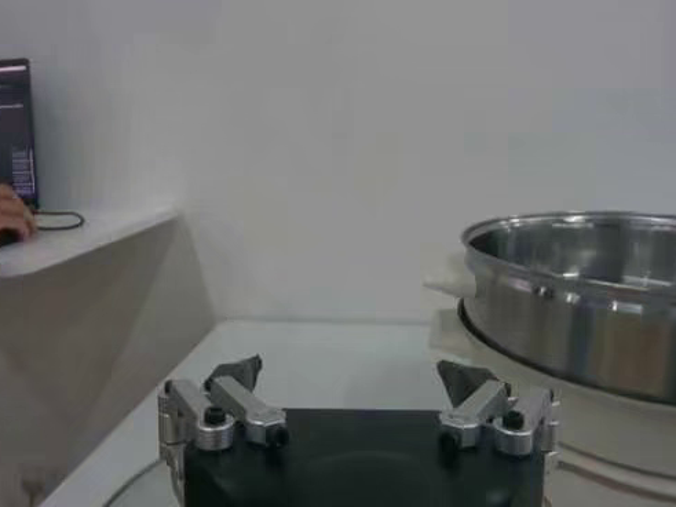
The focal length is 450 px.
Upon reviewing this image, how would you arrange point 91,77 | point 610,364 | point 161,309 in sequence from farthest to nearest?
point 161,309, point 91,77, point 610,364

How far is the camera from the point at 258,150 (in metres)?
0.747

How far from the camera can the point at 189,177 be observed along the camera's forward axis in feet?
2.551

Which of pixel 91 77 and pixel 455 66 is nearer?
pixel 455 66

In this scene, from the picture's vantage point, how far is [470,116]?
0.679 m

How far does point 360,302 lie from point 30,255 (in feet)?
1.589

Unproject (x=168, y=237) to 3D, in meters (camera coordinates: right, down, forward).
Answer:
(-0.306, -0.029, 0.812)

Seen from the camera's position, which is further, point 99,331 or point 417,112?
point 99,331

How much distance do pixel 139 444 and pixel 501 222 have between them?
0.482 metres

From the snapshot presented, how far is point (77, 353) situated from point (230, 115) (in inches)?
22.79

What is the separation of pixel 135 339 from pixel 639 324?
0.851 m

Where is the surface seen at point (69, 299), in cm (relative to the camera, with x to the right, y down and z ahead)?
(-52.8, 9.0, 87.9)

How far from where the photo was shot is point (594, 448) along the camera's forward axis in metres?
0.297

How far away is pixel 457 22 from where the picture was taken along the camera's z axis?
65.1cm

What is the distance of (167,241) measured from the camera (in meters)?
0.814

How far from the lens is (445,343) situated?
435 mm

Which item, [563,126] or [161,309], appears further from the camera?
[161,309]

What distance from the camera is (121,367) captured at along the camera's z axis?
901 mm

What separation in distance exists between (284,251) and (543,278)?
0.536 metres

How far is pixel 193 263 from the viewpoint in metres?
0.818

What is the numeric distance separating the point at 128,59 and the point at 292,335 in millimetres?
532

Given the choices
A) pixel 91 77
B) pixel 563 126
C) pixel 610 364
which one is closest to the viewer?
pixel 610 364

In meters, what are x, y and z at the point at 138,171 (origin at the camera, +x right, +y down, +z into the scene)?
(-0.352, -0.144, 0.791)
